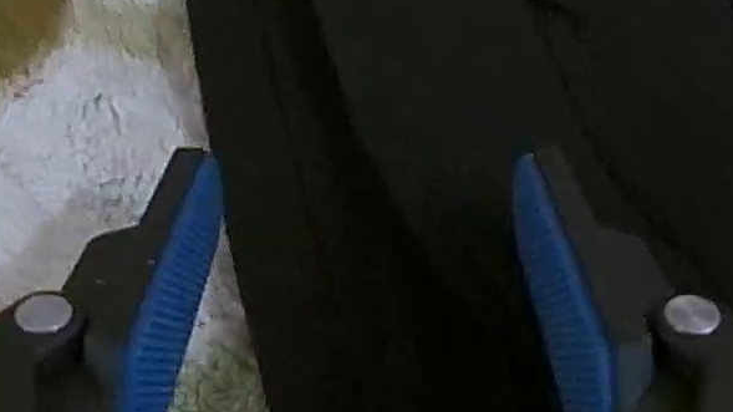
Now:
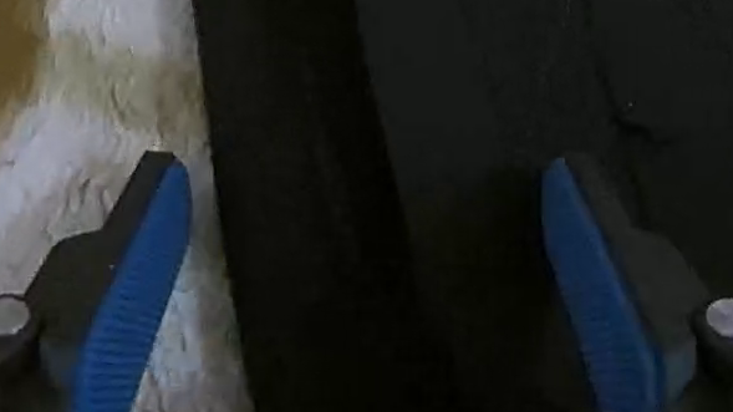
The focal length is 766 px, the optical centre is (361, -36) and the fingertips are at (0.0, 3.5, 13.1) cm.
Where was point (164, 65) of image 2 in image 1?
[161, 10]
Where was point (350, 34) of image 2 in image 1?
out of view
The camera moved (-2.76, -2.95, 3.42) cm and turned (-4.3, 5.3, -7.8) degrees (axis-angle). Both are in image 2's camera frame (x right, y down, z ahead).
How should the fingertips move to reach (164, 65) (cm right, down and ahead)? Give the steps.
In image 1: (161, 10)
Lens distortion: small
With the camera's turn undone = (161, 10) rotated by (4.3, -5.3, 7.8) degrees = (83, -80)
Disparity in y = -80 - 65 = -145 px
Pixels from centre = -80 - (-36) = -44 px
Depth = (focal length * move down - pixels from centre * move ahead) / disparity = (766 * (-2.95) - (-44) * 3.42) / (-145) = (-2259.7 - (-150.48)) / (-145) = -2109.22 / (-145) = 14.5 cm
Right of the camera: about -3.9 cm
Down from the camera: about 2.0 cm
From the fingertips = (right, down, depth) - fingertips = (-3.9, 2.0, 14.5) - (0.0, 3.5, 13.1) = (-3.9, -1.5, 1.4) cm
Is that point where the fingertips would close? no
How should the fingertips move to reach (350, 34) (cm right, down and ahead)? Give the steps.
In image 1: out of view, so can't triangulate
Estimated depth: about 14.6 cm
Right of the camera = (x - centre x) * depth / focal length = (350 - 361) * 14.6 / 766 = -0.2 cm
Down from the camera = (y - centre y) * depth / focal length = (34 - (-36)) * 14.6 / 766 = 1.3 cm
From the fingertips = (right, down, depth) - fingertips = (-0.2, 1.3, 14.6) - (0.0, 3.5, 13.1) = (-0.2, -2.2, 1.5) cm
Is that point where the fingertips would close? no
